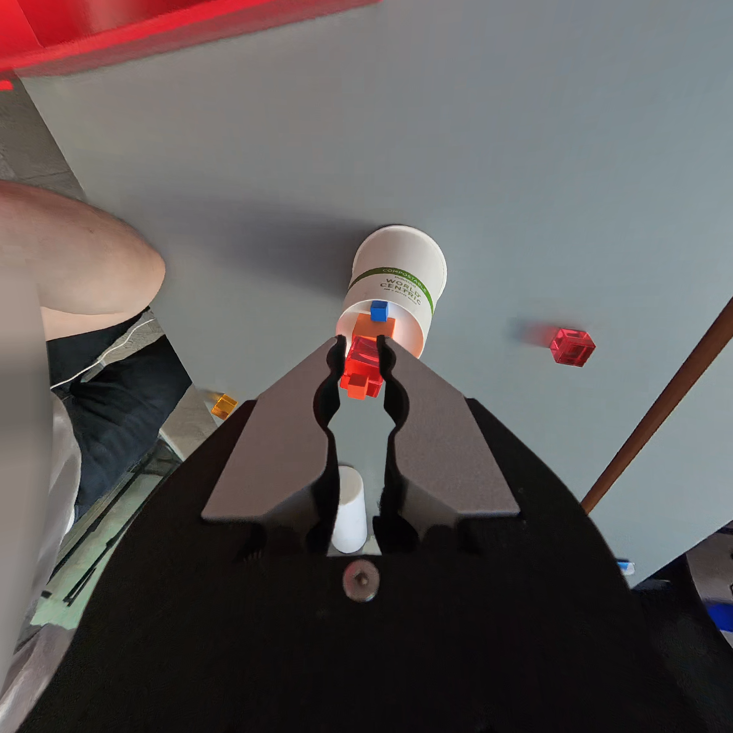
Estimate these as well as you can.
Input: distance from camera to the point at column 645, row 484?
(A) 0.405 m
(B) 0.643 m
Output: (A)
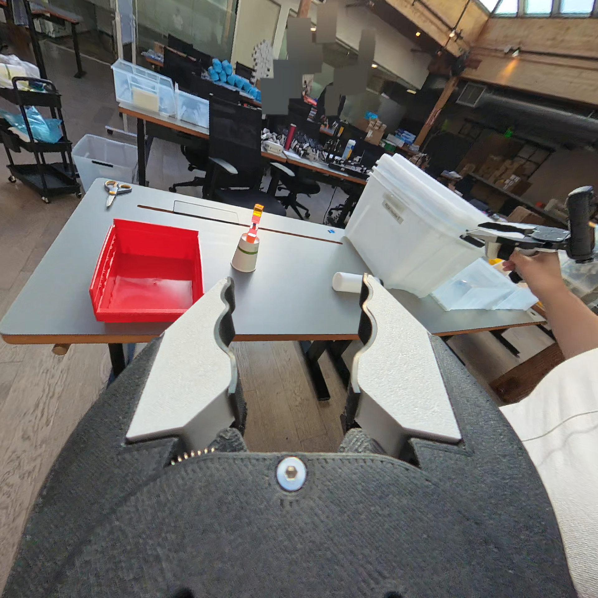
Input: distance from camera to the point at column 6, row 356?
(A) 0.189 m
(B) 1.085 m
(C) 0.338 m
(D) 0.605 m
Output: (B)
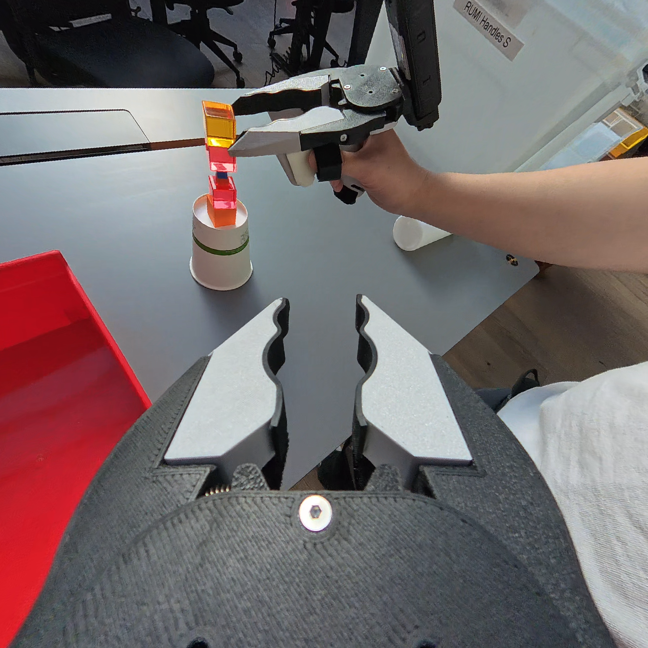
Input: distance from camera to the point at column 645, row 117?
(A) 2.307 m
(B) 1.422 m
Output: (B)
